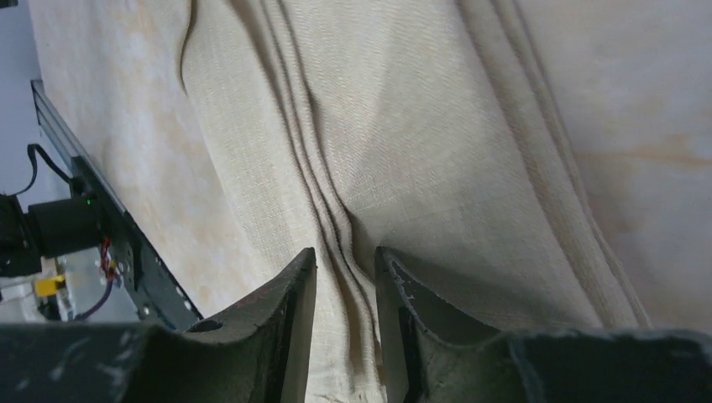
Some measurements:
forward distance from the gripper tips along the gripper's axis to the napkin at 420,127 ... 1.9 cm
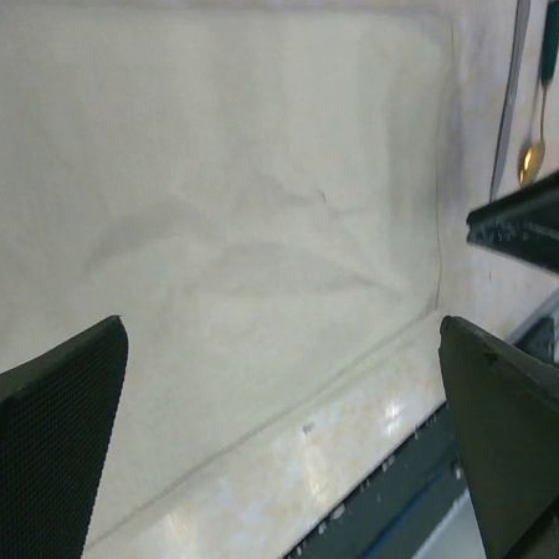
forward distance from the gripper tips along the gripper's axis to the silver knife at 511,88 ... 35.6 cm
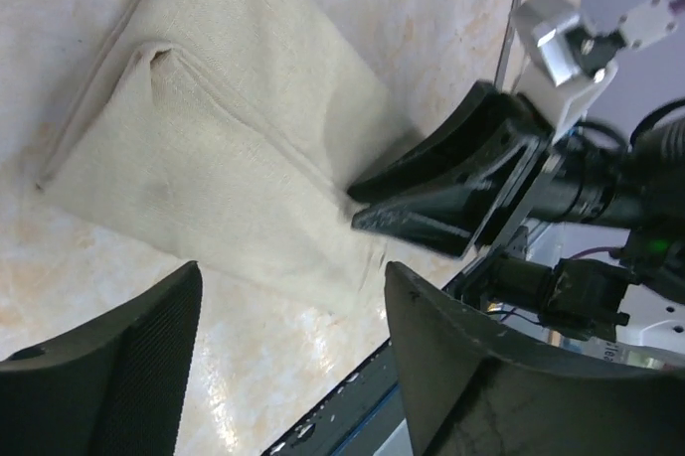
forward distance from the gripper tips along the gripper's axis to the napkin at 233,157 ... 10.5 cm
